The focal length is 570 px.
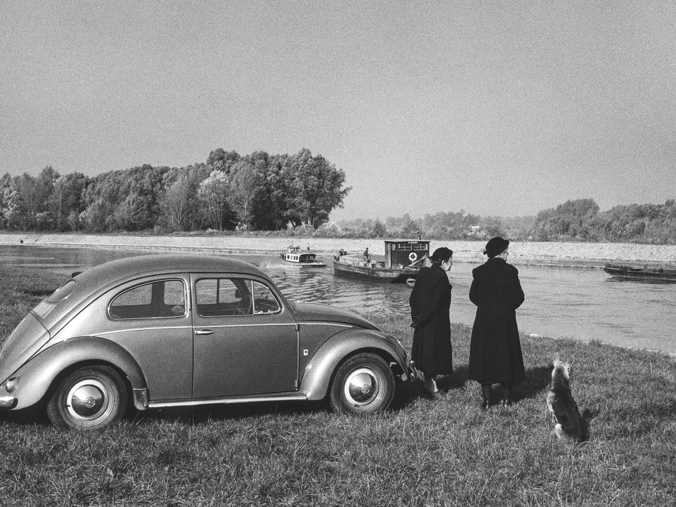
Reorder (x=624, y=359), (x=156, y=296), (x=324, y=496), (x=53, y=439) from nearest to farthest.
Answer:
1. (x=324, y=496)
2. (x=53, y=439)
3. (x=156, y=296)
4. (x=624, y=359)

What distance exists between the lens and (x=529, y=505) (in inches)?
159

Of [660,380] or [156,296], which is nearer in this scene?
[156,296]

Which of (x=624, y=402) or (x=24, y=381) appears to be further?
(x=624, y=402)

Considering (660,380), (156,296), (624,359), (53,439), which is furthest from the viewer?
(624,359)

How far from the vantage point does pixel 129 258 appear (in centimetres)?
612

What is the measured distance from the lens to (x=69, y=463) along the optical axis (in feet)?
15.0

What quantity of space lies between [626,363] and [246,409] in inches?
262

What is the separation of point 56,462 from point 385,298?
976 inches

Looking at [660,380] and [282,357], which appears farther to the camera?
[660,380]

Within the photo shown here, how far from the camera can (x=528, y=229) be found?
76193mm

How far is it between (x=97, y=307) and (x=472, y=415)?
4062 mm

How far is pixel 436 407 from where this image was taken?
662cm

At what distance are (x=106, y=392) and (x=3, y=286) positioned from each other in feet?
56.6

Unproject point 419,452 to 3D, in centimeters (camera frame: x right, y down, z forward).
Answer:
(72, 176, 505)

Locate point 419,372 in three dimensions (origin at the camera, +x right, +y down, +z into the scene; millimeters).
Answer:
(1229, 1790, 8560)

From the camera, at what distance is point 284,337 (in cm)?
597

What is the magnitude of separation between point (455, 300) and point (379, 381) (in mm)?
22376

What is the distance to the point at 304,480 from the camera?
443 centimetres

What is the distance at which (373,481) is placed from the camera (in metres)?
4.40

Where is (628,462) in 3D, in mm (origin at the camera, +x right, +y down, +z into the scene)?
(2554, 1841, 4972)

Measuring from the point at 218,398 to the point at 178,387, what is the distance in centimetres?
42

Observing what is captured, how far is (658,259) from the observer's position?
53400mm
